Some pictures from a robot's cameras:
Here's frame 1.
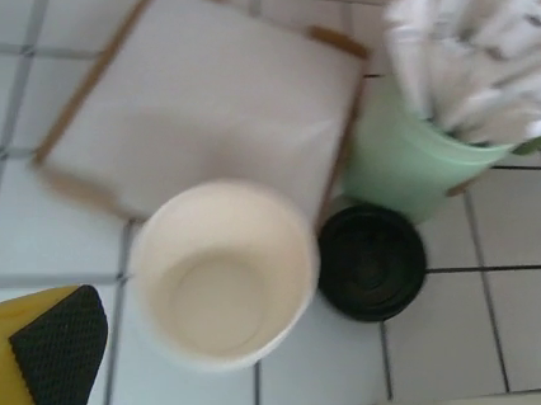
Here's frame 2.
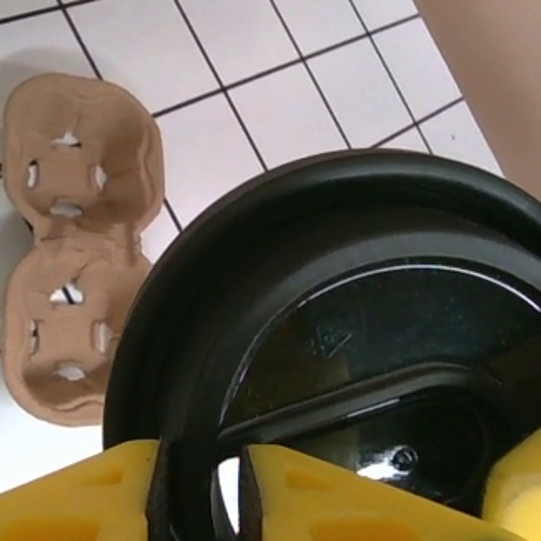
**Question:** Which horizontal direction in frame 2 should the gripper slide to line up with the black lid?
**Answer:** Right

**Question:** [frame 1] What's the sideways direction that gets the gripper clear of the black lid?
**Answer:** Left

